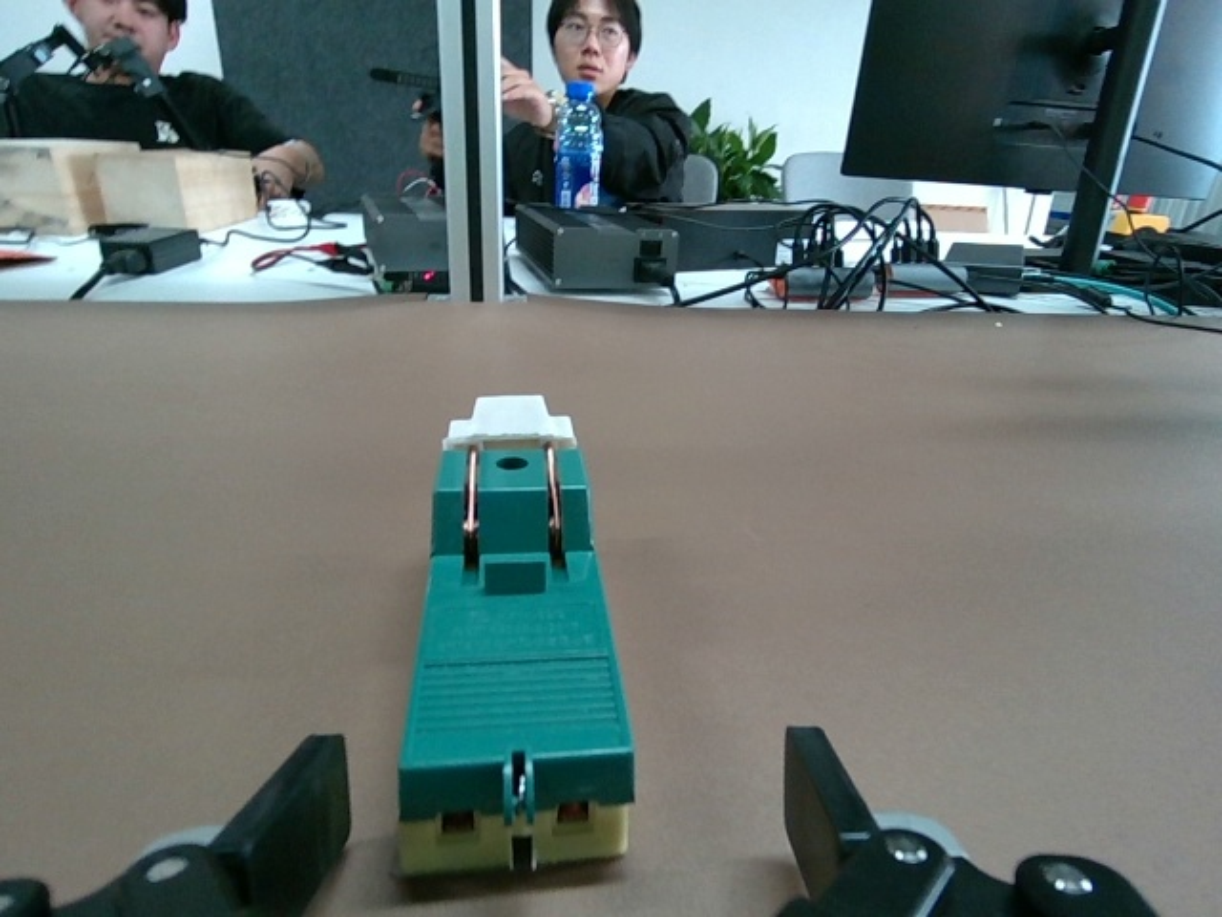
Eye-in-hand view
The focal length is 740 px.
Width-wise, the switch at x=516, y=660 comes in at 0.040 m.
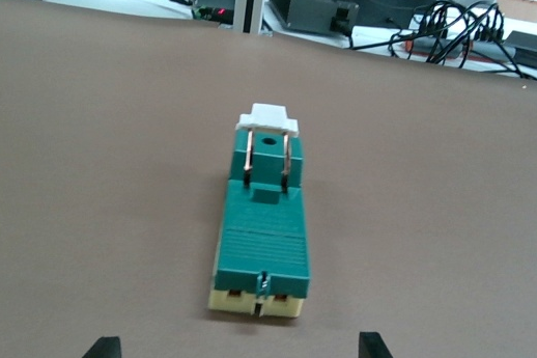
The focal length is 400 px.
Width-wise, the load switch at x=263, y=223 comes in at 0.042 m.
